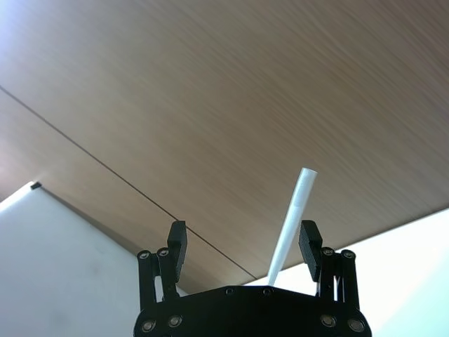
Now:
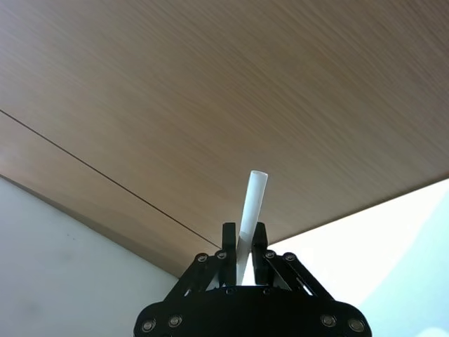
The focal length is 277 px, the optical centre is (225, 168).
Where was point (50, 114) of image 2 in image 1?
[99, 134]
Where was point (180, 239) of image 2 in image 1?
[204, 258]
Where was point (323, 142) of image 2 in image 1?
[346, 163]
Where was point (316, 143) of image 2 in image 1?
[340, 164]
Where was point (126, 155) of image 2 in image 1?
[162, 172]
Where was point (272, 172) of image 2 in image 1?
hidden
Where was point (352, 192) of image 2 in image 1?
[375, 213]
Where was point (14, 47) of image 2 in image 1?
[79, 76]
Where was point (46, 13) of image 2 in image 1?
[111, 49]
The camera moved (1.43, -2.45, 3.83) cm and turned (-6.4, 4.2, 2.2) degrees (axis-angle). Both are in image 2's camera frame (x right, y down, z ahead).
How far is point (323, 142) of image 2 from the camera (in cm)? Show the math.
Match in image 1: (346, 163)
Lens distortion: small
Corrected for the turn = (346, 163) rotated by (6.4, -4.2, -2.2) degrees = (323, 128)
Disparity in y = 128 - 142 = -14 px
Pixels from centre = 128 - 168 = -40 px
Depth = (focal length × move down - pixels from centre × move ahead) / disparity = (277 × (-2.45) - (-40) × 3.83) / (-14) = (-678.65 - (-153.2)) / (-14) = -525.45 / (-14) = 37.5 cm
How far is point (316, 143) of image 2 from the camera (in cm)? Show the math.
Match in image 1: (340, 164)
Lens distortion: small
Corrected for the turn = (340, 164) rotated by (6.4, -4.2, -2.2) degrees = (317, 129)
Disparity in y = 129 - 143 = -14 px
Pixels from centre = 129 - 168 = -39 px
Depth = (focal length × move down - pixels from centre × move ahead) / disparity = (277 × (-2.45) - (-39) × 3.83) / (-14) = (-678.65 - (-149.37)) / (-14) = -529.28 / (-14) = 37.8 cm
